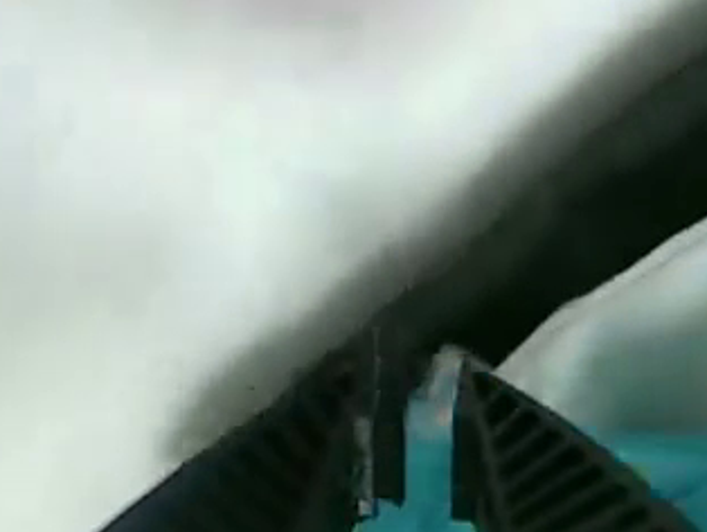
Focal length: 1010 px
Give me the range from the camera to pixel (41, 192).
=> ~168 mm.
Out of pixel (48, 48) and pixel (21, 508), which one is the farther away?
=> Pixel (21, 508).
How far from the camera would you say pixel (278, 503) is?
=> ~105 mm.
Is pixel (523, 71) further away from the camera than pixel (537, 451)? (yes/no)
=> Yes.
what is distance of pixel (514, 240) to the camera
=> ~158 mm.
Measure the straight-line distance from pixel (21, 508) to pixel (48, 48).
=> ~82 mm.
